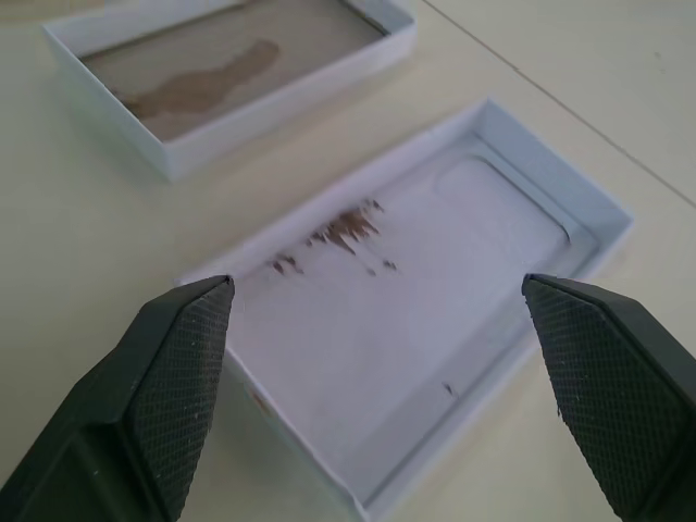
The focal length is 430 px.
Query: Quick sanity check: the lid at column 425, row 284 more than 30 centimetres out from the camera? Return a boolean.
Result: false
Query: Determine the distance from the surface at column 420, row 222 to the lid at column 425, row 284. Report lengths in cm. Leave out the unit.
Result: 3.6
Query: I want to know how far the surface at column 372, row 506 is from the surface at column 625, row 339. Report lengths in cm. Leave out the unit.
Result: 11.4
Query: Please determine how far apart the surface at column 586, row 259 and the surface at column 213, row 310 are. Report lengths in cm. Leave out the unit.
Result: 20.5
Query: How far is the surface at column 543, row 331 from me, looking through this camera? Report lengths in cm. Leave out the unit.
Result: 9.5
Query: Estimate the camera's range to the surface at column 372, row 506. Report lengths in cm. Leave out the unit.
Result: 14.8
